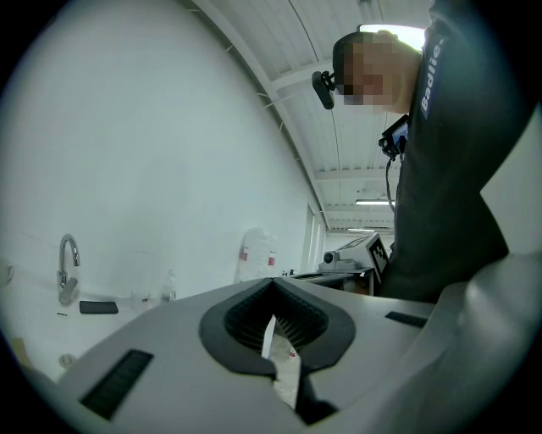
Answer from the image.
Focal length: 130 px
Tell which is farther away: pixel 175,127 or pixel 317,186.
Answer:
pixel 317,186
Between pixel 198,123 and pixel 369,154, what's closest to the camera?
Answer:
pixel 198,123
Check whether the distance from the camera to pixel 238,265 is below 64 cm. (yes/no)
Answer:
no
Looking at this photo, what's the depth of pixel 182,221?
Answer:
59.4 cm
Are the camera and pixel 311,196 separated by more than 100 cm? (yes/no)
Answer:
yes
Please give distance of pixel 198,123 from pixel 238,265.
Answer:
103.1 cm
